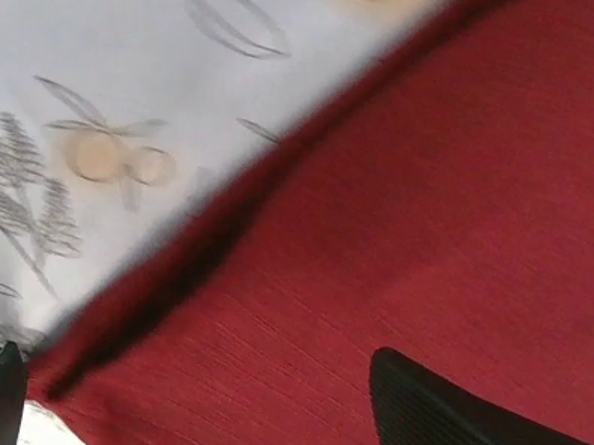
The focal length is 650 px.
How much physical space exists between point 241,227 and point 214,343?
35 millimetres

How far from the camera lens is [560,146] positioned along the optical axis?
0.16 meters

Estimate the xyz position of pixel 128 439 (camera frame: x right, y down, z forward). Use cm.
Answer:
(-4.7, 6.1, 17.2)

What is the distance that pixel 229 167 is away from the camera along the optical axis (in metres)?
0.14

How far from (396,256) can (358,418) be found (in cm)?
6.0

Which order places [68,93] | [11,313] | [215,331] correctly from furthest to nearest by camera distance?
[215,331]
[11,313]
[68,93]

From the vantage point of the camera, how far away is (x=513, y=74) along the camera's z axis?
0.469 feet

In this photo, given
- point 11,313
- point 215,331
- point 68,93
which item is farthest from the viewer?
point 215,331

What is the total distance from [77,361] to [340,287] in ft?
0.22

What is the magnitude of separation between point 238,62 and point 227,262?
4.7cm

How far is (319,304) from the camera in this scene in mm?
164

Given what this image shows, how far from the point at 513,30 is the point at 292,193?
2.11 inches

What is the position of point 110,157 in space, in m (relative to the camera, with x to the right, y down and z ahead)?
(-0.037, -0.013, 0.125)

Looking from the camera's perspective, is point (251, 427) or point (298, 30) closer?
point (298, 30)

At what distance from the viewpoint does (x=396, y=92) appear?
137 mm

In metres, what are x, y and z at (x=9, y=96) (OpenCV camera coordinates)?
(-0.052, -0.023, 0.113)

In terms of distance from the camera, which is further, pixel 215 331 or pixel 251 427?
pixel 251 427

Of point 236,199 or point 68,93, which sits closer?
point 68,93

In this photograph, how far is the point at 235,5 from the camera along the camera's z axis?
0.12 meters

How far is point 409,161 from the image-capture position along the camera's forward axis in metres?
0.15

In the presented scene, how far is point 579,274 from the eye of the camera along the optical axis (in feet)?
0.60

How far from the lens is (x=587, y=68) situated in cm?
14.7

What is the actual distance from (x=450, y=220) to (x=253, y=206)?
0.05 m
